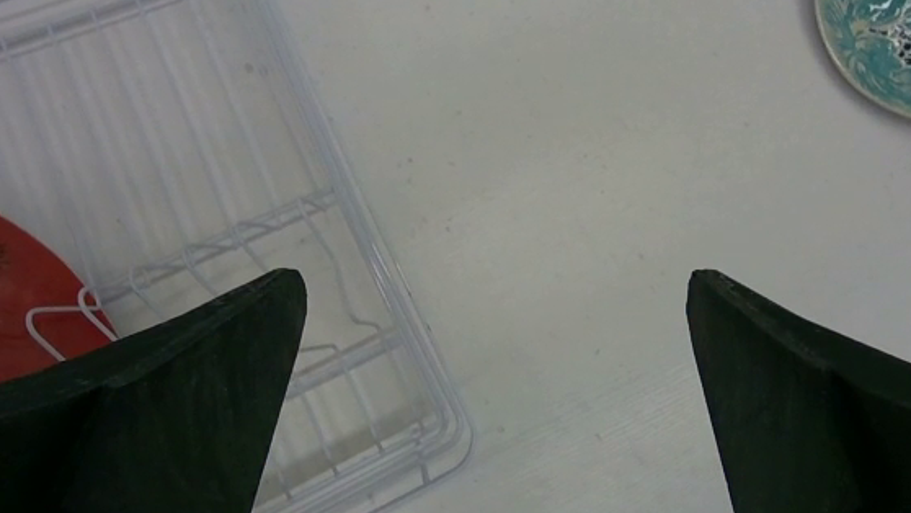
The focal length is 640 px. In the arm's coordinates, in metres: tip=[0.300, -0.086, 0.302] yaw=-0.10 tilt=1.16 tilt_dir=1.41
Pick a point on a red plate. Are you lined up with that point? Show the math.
Red plate: at (25, 303)
Where the gripper would land if lowered straight down: (452, 355)
Error right in the picture ≈ -0.235 m
Error up in the picture ≈ 0.022 m
Picture right, in the arm's axes = (cos(yaw), sin(yaw)) = (cos(-0.10), sin(-0.10)) = (0.995, -0.100)
Picture up, in the arm's axes = (-sin(yaw), cos(yaw)) = (0.100, 0.995)
Move = error right * picture right + error up * picture up = -0.235 * (0.995, -0.100) + 0.022 * (0.100, 0.995) = (-0.232, 0.045) m
Target = tip + move = (0.300, -0.086) + (-0.232, 0.045) = (0.068, -0.041) m
Length of the move = sqrt((-0.232)^2 + 0.045^2) = 0.236 m
Lined up (within 0.02 m)? 0.236 >= 0.02, so no
